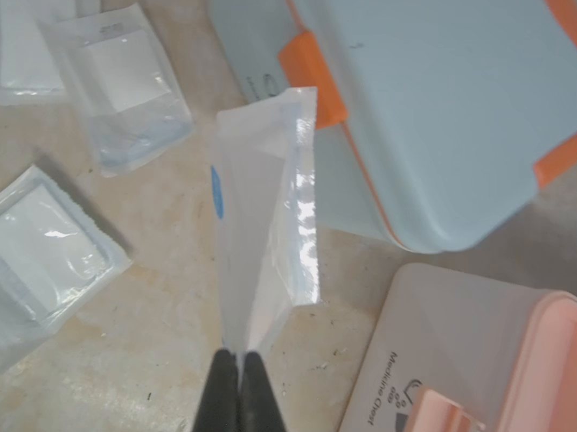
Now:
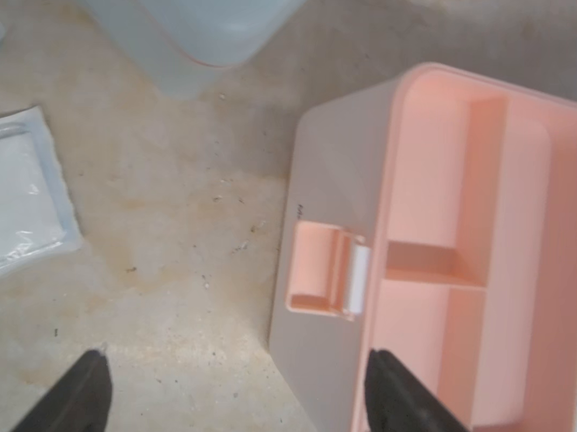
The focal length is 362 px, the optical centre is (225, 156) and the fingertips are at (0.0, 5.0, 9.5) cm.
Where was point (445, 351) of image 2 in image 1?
out of view
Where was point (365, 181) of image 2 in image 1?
[489, 372]
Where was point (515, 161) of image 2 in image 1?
out of view
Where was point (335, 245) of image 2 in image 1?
[451, 420]
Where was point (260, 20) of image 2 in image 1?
[472, 242]
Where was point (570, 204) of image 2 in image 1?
out of view
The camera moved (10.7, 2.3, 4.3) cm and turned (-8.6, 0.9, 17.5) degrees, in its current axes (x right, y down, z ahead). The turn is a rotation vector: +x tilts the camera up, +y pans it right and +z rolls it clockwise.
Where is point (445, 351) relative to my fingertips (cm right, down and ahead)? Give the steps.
Match in image 1: out of view, so can't triangulate
Depth by eye ≈ 22.9 cm
Right of the camera ≈ 13.9 cm
Down from the camera ≈ 11.6 cm
Offset = (right, down, depth) − fingertips = (13.9, 11.6, 22.9) − (0.0, 5.0, 9.5) = (13.9, 6.6, 13.4) cm
Would the fingertips close on that exact spot? no
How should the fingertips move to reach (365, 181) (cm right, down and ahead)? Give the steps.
Match in image 1: (489, 372)
Lens distortion: small
With the camera's turn undone = (489, 372) rotated by (8.6, -0.9, -17.5) degrees = (507, 223)
Shift in x = 507 − 365 = 142 px
Pixels from centre = 507 − 225 = 282 px
Depth = (focal length × move right − pixels from centre × move ahead) / shift = (362 × 10.7 − 282 × 4.3) / 142 = (3873.4 − 1212.6) / 142 = 2660.8 / 142 = 18.7 cm
Right of the camera = (x − centre x) × depth / focal length = (365 − 225) × 18.7 / 362 = 7.2 cm
Down from the camera = (y − centre y) × depth / focal length = (181 − 156) × 18.7 / 362 = 1.3 cm
Offset = (right, down, depth) − fingertips = (7.2, 1.3, 18.7) − (0.0, 5.0, 9.5) = (7.2, -3.7, 9.2) cm
Would the fingertips close on that exact spot? no
